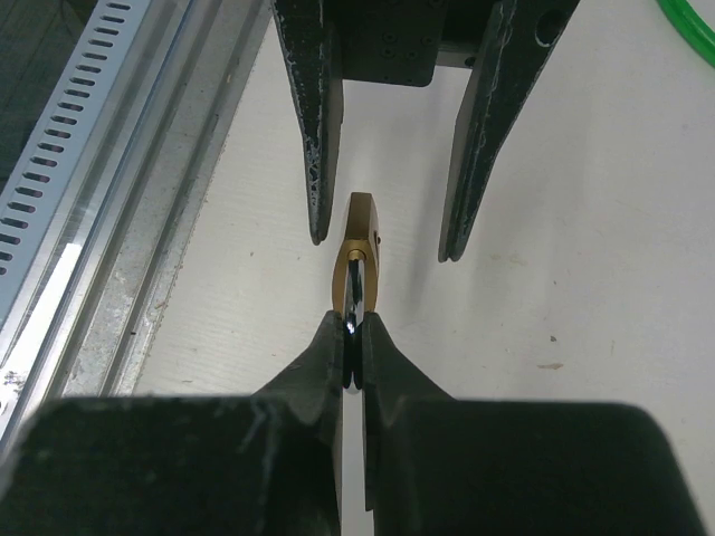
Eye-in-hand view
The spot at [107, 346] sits 25.7 cm from the camera.
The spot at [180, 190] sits 28.3 cm from the camera.
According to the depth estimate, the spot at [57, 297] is 26.3 cm from the camera.
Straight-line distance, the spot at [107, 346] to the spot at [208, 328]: 6.1 cm.
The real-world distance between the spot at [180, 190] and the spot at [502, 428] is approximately 28.8 cm.
